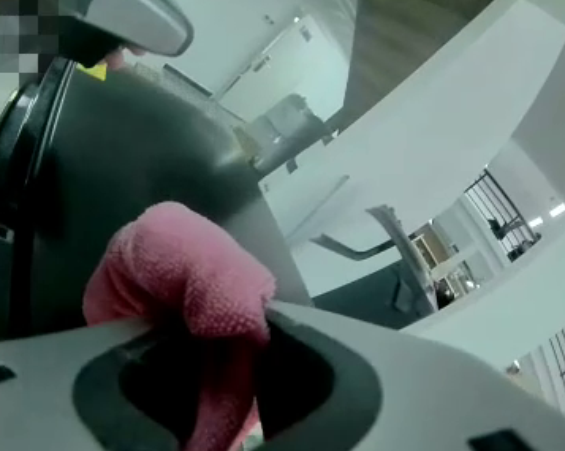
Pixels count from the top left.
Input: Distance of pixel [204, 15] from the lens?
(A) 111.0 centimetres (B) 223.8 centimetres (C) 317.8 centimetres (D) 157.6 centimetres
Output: B
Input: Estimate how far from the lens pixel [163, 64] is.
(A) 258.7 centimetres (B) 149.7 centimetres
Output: A
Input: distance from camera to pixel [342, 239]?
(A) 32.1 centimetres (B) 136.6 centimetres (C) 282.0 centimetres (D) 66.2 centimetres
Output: B
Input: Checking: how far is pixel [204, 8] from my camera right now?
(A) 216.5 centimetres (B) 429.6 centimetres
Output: A
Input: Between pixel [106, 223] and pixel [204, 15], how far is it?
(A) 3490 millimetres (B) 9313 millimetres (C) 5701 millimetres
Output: A
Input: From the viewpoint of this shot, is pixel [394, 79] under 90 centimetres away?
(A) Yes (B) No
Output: B
